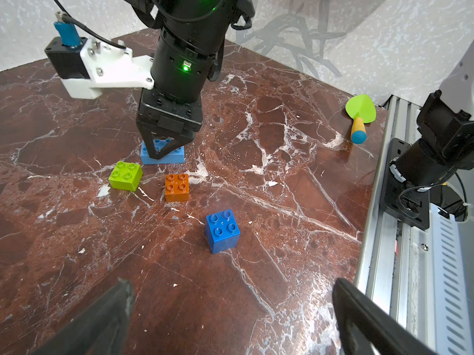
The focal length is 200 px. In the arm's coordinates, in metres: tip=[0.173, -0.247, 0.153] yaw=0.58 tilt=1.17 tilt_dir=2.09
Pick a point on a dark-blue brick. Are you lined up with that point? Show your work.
Dark-blue brick: at (222, 229)
Where the gripper would land if lowered straight down: (214, 323)
Gap right in the image ≈ 0.002 m
Gap up in the image ≈ 0.079 m
Image right, in the arm's axes = (cos(yaw), sin(yaw)) = (cos(0.58), sin(0.58)) = (0.836, 0.548)
Image up, in the arm's axes = (-sin(yaw), cos(yaw)) = (-0.548, 0.836)
Move = gap right × image right + gap up × image up = 0.002 × (0.836, 0.548) + 0.079 × (-0.548, 0.836) = (-0.042, 0.067) m
New position = tip + move = (0.173, -0.247) + (-0.042, 0.067) = (0.131, -0.180) m
Length of the move = √((-0.042)² + 0.067²) = 0.079 m
Lined up (within 0.02 m)? 0.079 ≥ 0.02, so no
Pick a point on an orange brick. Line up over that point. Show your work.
Orange brick: at (177, 187)
Where the gripper would land if lowered straight down: (214, 323)
Gap right in the image ≈ -0.061 m
Gap up in the image ≈ 0.143 m
Image right, in the arm's axes = (cos(yaw), sin(yaw)) = (cos(0.58), sin(0.58)) = (0.836, 0.548)
Image up, in the arm's axes = (-sin(yaw), cos(yaw)) = (-0.548, 0.836)
Move = gap right × image right + gap up × image up = -0.061 × (0.836, 0.548) + 0.143 × (-0.548, 0.836) = (-0.129, 0.086) m
New position = tip + move = (0.173, -0.247) + (-0.129, 0.086) = (0.044, -0.161) m
Length of the move = √((-0.129)² + 0.086²) = 0.155 m
Lined up already (within 0.02 m)? 0.155 ≥ 0.02, so no
